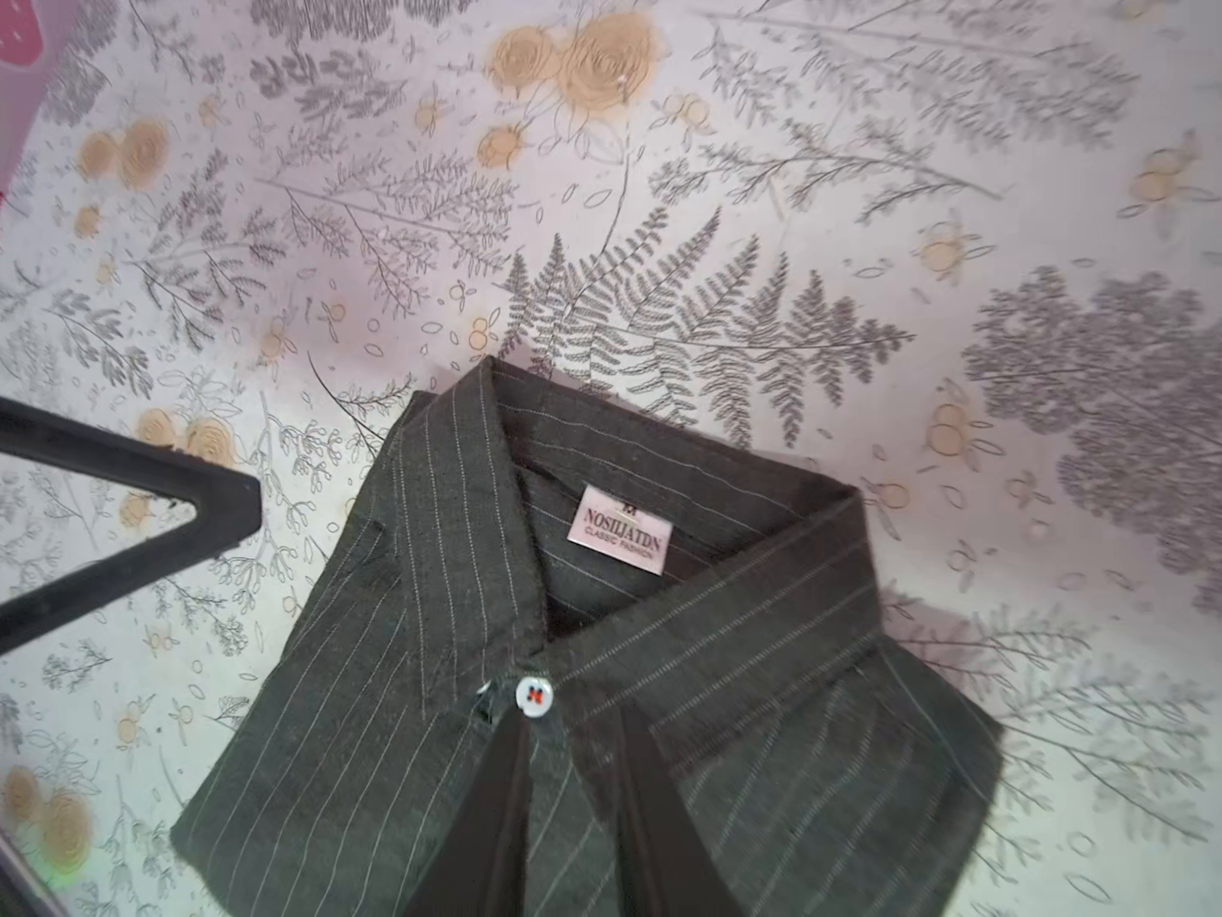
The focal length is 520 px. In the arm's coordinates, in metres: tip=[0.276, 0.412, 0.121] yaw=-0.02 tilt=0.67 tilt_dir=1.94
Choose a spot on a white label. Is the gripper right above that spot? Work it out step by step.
White label: pixel (612, 526)
Going straight down, the gripper lands at: (628, 656)
Gap right in the picture ≈ -0.007 m
Gap up in the picture ≈ 0.037 m
Picture right, in the arm's axes = (cos(yaw), sin(yaw)) = (cos(-0.02), sin(-0.02)) = (1.000, -0.020)
Picture up, in the arm's axes = (-sin(yaw), cos(yaw)) = (0.020, 1.000)
Move = gap right × picture right + gap up × picture up = -0.007 × (1.000, -0.020) + 0.037 × (0.020, 1.000) = (-0.006, 0.037) m
New position = tip + move = (0.276, 0.412) + (-0.006, 0.037) = (0.270, 0.449) m
Distance to move = √((-0.006)² + 0.037²) = 0.037 m
Lined up (within 0.02 m)? 0.037 ≥ 0.02, so no
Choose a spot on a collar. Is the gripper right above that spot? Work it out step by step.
Collar: pixel (709, 641)
Going straight down, the gripper lands at: (628, 656)
Gap right in the picture ≈ 0.024 m
Gap up in the picture ≈ 0.004 m
Picture right, in the arm's axes = (cos(yaw), sin(yaw)) = (cos(-0.02), sin(-0.02)) = (1.000, -0.020)
Picture up, in the arm's axes = (-sin(yaw), cos(yaw)) = (0.020, 1.000)
Move = gap right × picture right + gap up × picture up = 0.024 × (1.000, -0.020) + 0.004 × (0.020, 1.000) = (0.024, 0.004) m
New position = tip + move = (0.276, 0.412) + (0.024, 0.004) = (0.300, 0.416) m
Distance to move = √(0.024² + 0.004²) = 0.024 m
Lined up (within 0.02 m)? 0.024 ≥ 0.02, so no
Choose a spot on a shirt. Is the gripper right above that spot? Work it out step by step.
Shirt: pixel (831, 759)
Going straight down, the gripper lands at: (628, 656)
Gap right in the picture ≈ 0.057 m
Gap up in the picture ≈ -0.026 m
Picture right, in the arm's axes = (cos(yaw), sin(yaw)) = (cos(-0.02), sin(-0.02)) = (1.000, -0.020)
Picture up, in the arm's axes = (-sin(yaw), cos(yaw)) = (0.020, 1.000)
Move = gap right × picture right + gap up × picture up = 0.057 × (1.000, -0.020) + (-0.026) × (0.020, 1.000) = (0.056, -0.027) m
New position = tip + move = (0.276, 0.412) + (0.056, -0.027) = (0.332, 0.385) m
Distance to move = √(0.056² + (-0.027)²) = 0.062 m
Lined up (within 0.02 m)? 0.062 ≥ 0.02, so no
